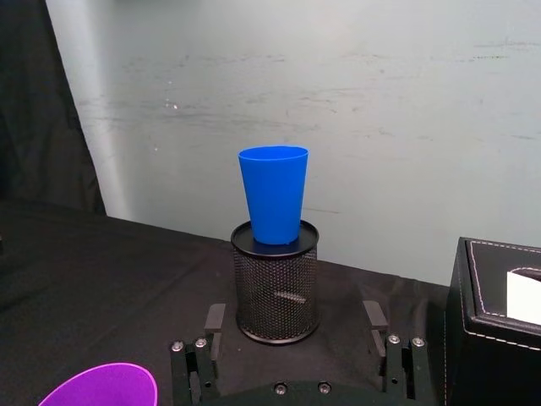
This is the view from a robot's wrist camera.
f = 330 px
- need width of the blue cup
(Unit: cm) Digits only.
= 5.0
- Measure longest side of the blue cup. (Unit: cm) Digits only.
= 9.6
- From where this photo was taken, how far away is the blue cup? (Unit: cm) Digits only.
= 27.1
